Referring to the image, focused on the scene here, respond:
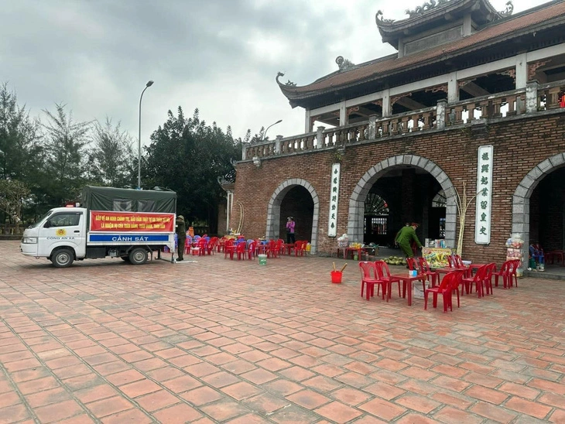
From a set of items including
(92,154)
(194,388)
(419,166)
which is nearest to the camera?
(194,388)

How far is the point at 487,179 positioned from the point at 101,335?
34.3ft

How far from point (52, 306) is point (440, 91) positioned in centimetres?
1574

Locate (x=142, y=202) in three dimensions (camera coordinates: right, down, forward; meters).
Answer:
(-4.38, -0.30, 11.41)

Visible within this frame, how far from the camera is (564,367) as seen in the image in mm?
3652

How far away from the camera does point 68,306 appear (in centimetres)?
580

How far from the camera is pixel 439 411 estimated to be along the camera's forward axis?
9.02ft

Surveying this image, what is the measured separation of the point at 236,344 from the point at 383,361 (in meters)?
1.61

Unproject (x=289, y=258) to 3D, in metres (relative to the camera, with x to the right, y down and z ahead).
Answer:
(0.25, 1.80, 14.05)

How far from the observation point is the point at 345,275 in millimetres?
9797

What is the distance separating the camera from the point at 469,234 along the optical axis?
1078 centimetres

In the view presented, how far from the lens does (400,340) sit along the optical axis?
174 inches

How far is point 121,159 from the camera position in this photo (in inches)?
1226

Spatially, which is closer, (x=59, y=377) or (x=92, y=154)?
(x=59, y=377)

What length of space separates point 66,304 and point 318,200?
1080cm

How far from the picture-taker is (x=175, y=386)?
3.06 meters

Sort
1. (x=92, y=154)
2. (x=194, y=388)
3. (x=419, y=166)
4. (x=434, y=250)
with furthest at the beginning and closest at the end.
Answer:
1. (x=92, y=154)
2. (x=419, y=166)
3. (x=434, y=250)
4. (x=194, y=388)

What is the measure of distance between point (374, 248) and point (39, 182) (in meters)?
22.8

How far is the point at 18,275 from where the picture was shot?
870 centimetres

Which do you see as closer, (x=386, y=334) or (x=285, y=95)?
(x=386, y=334)

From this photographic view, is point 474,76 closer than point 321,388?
No

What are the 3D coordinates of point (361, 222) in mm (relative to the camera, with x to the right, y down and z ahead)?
(3062, 407, 14266)

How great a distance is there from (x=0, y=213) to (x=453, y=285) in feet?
96.2
